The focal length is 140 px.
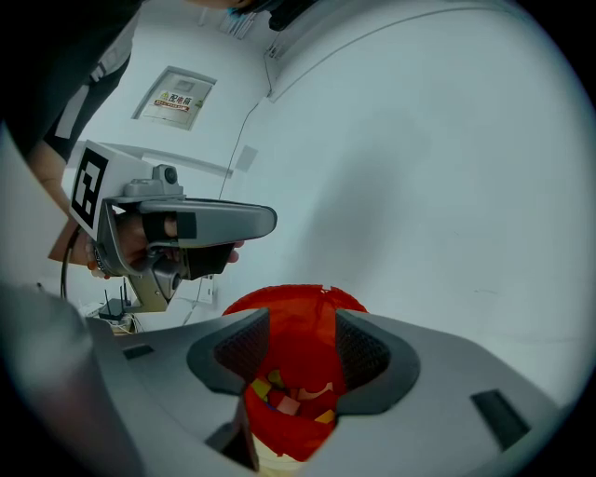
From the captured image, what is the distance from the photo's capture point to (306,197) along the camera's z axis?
1.549 feet

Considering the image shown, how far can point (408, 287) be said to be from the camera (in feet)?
0.74

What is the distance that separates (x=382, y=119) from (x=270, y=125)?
0.83 m

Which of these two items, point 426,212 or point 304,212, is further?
point 304,212

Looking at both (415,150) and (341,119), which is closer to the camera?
(415,150)

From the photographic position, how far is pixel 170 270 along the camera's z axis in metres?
0.11

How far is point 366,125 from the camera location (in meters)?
0.32

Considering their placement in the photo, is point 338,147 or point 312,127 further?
point 312,127

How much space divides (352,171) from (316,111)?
15.76 inches

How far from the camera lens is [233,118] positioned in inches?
33.34

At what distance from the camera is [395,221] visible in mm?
261

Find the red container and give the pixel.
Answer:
[306,313]

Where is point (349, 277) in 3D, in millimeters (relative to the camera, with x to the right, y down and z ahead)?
(122, 94, 325)

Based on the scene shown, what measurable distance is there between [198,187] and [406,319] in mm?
1219

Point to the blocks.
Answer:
[287,398]

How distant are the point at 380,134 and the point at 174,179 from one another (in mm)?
438

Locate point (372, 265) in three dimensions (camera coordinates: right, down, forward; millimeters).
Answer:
(161, 59, 290)

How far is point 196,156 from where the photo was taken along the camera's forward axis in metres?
0.76

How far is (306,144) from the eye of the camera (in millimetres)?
505
